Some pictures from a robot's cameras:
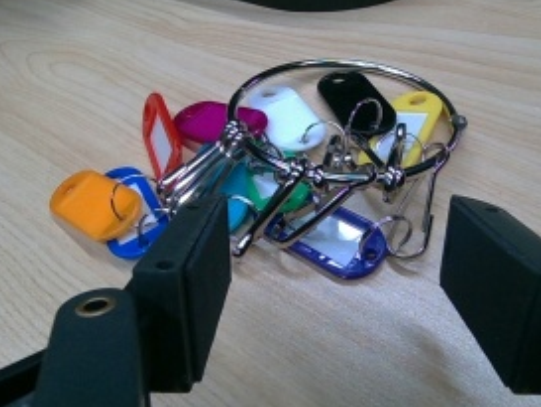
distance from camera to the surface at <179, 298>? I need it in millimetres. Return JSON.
{"value_mm": 69}
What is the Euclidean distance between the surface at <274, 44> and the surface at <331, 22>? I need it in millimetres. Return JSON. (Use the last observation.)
{"value_mm": 32}
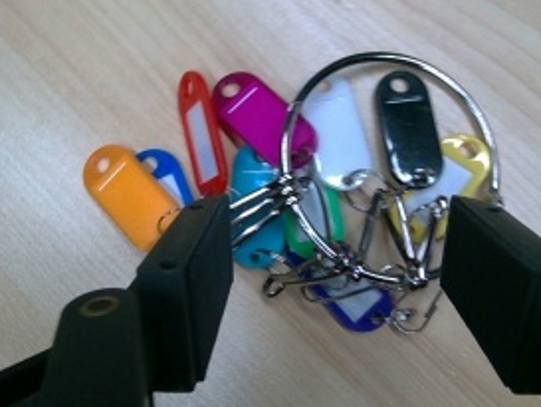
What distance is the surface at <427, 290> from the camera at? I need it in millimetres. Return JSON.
{"value_mm": 157}
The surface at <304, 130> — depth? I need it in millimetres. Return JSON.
{"value_mm": 158}
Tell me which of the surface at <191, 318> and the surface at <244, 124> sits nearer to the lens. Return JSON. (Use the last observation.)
{"value": "surface at <191, 318>"}
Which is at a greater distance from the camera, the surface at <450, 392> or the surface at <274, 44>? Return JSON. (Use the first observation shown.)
{"value": "surface at <274, 44>"}
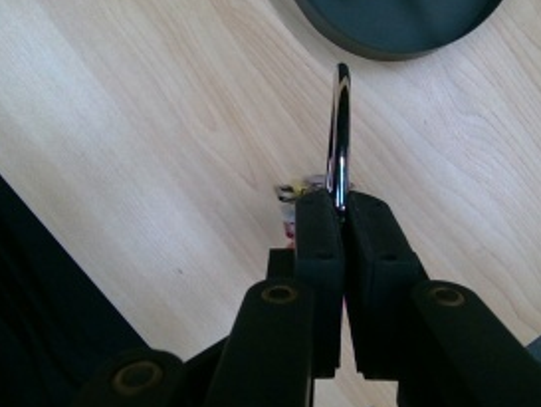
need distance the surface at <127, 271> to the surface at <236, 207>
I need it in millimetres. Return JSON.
{"value_mm": 90}
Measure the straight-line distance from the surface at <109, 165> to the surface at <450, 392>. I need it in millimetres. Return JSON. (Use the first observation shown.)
{"value_mm": 147}
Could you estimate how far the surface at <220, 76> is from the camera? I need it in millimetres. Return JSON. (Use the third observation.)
{"value_mm": 297}
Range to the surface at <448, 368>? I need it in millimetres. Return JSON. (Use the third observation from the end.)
{"value_mm": 108}
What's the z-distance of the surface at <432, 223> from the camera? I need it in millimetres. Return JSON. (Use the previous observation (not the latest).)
{"value_mm": 153}
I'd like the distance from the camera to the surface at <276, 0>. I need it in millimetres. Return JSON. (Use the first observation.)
{"value_mm": 233}
